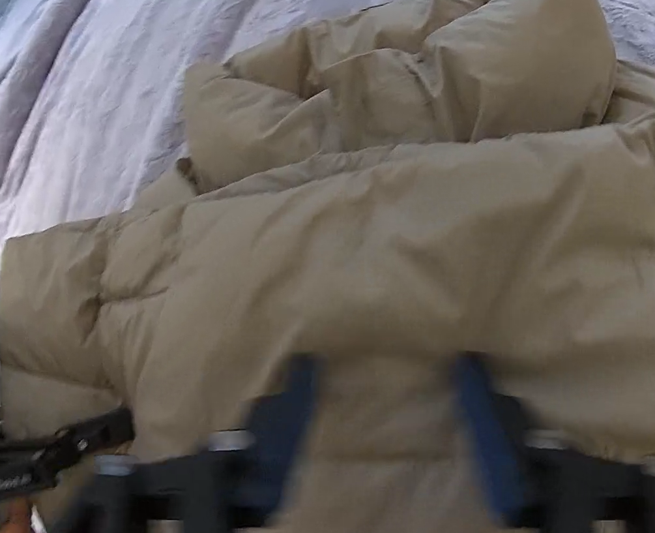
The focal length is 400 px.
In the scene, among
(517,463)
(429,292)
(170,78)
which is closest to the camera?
(517,463)

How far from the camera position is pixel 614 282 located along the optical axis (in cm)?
8.7

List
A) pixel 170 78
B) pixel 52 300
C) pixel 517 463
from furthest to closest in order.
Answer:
pixel 170 78
pixel 52 300
pixel 517 463

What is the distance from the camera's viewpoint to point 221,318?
134 mm

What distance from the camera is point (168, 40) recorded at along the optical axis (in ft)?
1.129

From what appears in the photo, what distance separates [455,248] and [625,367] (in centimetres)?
5.8

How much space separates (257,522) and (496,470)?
4.7 centimetres

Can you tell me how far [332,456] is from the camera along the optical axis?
0.118 meters

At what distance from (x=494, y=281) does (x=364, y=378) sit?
47mm

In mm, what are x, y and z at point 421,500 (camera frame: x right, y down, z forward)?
(26, 70, 102)

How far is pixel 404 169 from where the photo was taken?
0.119 meters

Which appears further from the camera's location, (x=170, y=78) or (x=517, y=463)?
(x=170, y=78)

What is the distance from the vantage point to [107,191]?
0.334 m

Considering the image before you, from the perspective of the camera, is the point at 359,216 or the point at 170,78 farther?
the point at 170,78

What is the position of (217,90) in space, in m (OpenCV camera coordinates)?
(-0.069, -0.105, 0.221)

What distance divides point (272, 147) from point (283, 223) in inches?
3.53

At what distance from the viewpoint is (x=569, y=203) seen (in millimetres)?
91

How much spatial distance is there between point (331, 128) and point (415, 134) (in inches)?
1.71

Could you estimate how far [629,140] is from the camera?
8.7 centimetres

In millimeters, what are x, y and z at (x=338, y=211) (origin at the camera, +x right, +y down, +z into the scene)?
(3, -17, 124)

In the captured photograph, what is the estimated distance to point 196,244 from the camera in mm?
152

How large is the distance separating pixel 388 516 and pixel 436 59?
0.604ft

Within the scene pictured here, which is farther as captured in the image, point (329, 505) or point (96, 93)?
point (96, 93)
